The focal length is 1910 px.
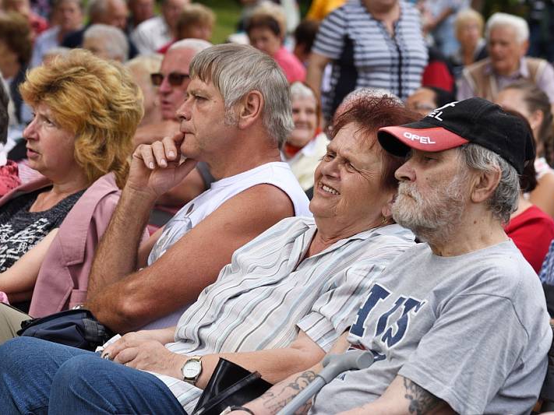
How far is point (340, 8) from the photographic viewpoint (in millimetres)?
15001

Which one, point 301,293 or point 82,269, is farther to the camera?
point 82,269

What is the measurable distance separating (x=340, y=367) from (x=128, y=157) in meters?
4.50

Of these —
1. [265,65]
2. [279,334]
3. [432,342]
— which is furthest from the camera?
[265,65]

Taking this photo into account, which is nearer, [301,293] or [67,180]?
[301,293]

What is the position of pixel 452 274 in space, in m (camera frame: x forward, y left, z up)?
(5.49, -0.50, -0.19)

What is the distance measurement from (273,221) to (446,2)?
18211 millimetres

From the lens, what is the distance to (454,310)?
17.3 ft

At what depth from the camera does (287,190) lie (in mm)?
7981

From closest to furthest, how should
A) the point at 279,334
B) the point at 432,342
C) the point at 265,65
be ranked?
1. the point at 432,342
2. the point at 279,334
3. the point at 265,65

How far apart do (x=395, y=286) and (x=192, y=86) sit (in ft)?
8.85

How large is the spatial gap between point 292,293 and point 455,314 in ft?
4.82

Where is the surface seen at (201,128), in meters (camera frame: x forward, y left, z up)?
(8.19, 0.32, 0.34)

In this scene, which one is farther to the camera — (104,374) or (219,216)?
(219,216)

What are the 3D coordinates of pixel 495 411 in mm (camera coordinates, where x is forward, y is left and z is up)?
(5282, -605, -564)

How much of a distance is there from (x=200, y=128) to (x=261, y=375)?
2221mm

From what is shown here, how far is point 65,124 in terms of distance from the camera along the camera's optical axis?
9381mm

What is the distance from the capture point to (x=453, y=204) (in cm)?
565

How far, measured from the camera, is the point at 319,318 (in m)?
6.37

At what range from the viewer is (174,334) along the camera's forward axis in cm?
725

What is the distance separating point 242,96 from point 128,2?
18418 mm

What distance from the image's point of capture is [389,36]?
14790mm

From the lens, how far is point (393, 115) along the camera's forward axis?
6.81m
